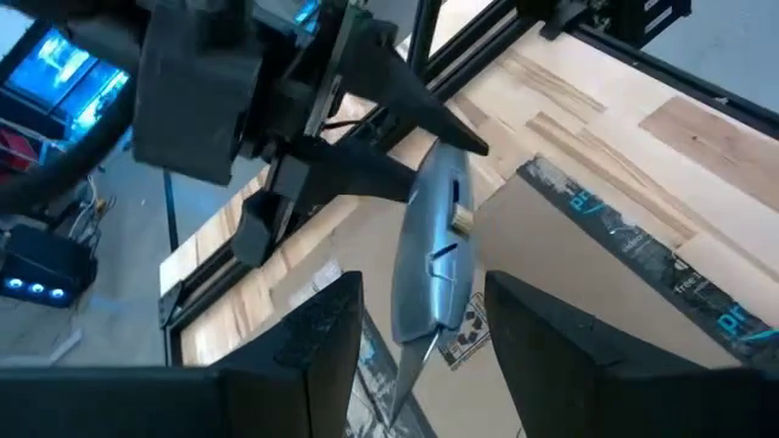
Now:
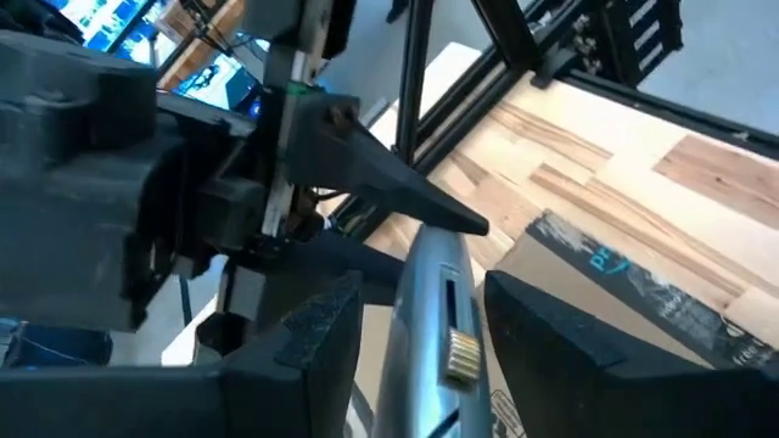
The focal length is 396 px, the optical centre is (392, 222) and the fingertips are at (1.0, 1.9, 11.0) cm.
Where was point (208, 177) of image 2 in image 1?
[277, 77]
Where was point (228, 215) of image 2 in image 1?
[290, 111]
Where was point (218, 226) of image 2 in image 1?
[281, 118]
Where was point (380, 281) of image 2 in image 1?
[397, 183]
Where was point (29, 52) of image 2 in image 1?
out of view
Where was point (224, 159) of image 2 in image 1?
[289, 65]
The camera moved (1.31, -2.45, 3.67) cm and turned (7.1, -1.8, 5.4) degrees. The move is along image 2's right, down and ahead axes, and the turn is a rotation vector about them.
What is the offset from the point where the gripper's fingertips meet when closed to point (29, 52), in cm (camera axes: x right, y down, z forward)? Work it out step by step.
In image 1: out of view, so can't triangulate
Depth by eye ≈ 9.6 cm
Right of the camera = (x − centre x) × depth ÷ focal length = (29 − 392) × 9.6 ÷ 396 = -8.8 cm
Down from the camera = (y − centre y) × depth ÷ focal length = (52 − 222) × 9.6 ÷ 396 = -4.1 cm
From the fingertips = (right, down, depth) − fingertips = (-8.8, -4.1, 9.6) − (1.0, 1.9, 11.0) = (-9.8, -6.0, -1.4) cm
Between the fingers? no
